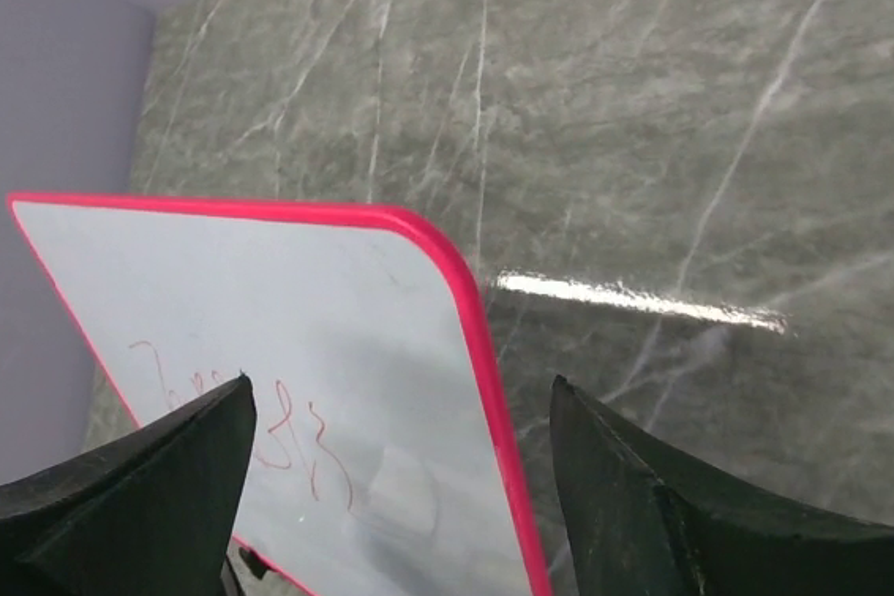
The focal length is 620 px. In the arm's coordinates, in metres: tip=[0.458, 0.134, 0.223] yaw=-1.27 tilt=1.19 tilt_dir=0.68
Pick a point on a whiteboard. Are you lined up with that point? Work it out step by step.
Whiteboard: at (386, 497)
Going straight down, the gripper lands at: (504, 398)
Offset right in the picture ≈ -0.089 m
Offset up in the picture ≈ -0.039 m
Picture right, in the arm's axes = (cos(yaw), sin(yaw)) = (cos(-1.27), sin(-1.27)) = (0.296, -0.955)
Picture up, in the arm's axes = (-sin(yaw), cos(yaw)) = (0.955, 0.296)
Move = offset right × picture right + offset up × picture up = -0.089 × (0.296, -0.955) + (-0.039) × (0.955, 0.296) = (-0.064, 0.073) m
New position = tip + move = (0.458, 0.134) + (-0.064, 0.073) = (0.394, 0.207) m
Distance to move = √((-0.064)² + 0.073²) = 0.097 m
Lined up (within 0.02 m)? 0.097 ≥ 0.02, so no
